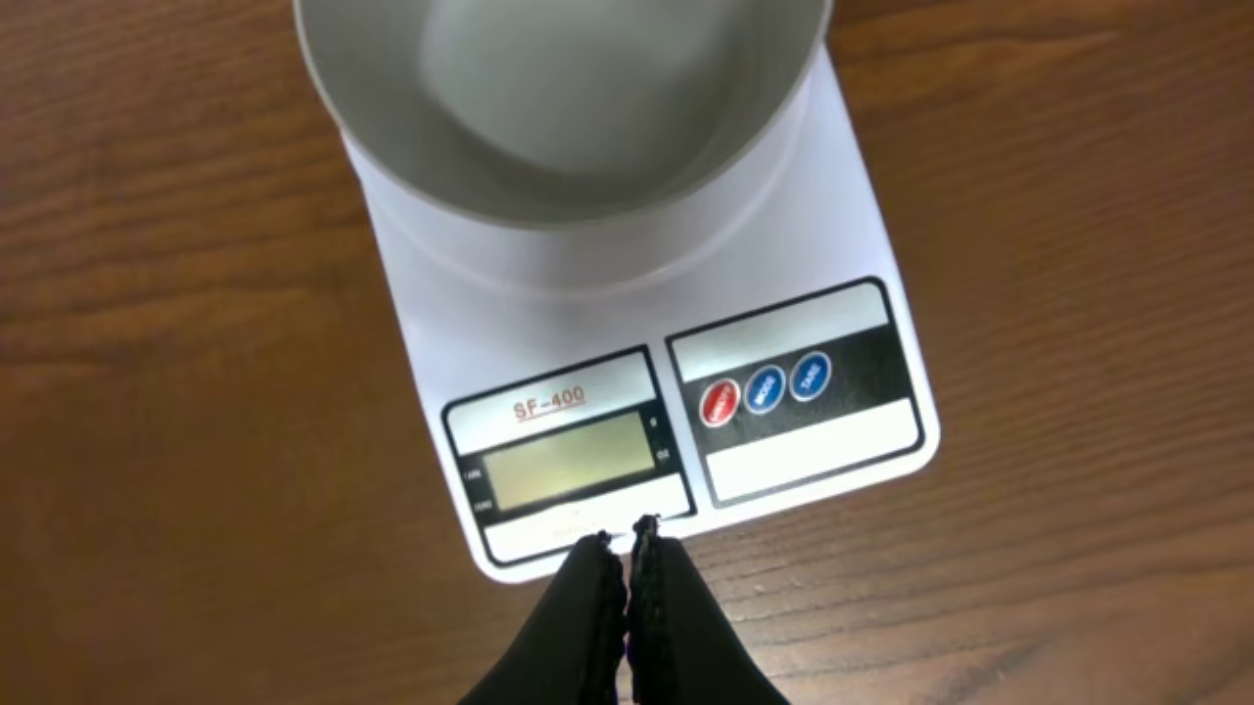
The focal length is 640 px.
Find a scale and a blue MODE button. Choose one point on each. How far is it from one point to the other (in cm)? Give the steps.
Scale: pixel (669, 361), depth ≈ 19.5 cm
Blue MODE button: pixel (812, 373), depth ≈ 19.4 cm
Difference across the image ≈ 4.4 cm
Depth difference = 19.5 − 19.4 = 0.1 cm
Total distance = √(difference across the image² + depth difference²) = √(4.4² + 0.1²) = 4.4 cm
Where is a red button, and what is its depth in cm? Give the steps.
Position in the image: (720, 400)
Opposite edges: (708, 425), (731, 380)
Span in the image = √((731 − 708)² + (425 − 380)²) = 51 px
Physical span ≈ 1.6 cm
Distance = focal length × physical span / span in the image = 640 × 1.6 / 51 = 20.1 cm
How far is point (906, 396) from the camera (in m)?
0.193
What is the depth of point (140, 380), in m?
0.229
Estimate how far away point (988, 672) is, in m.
0.205
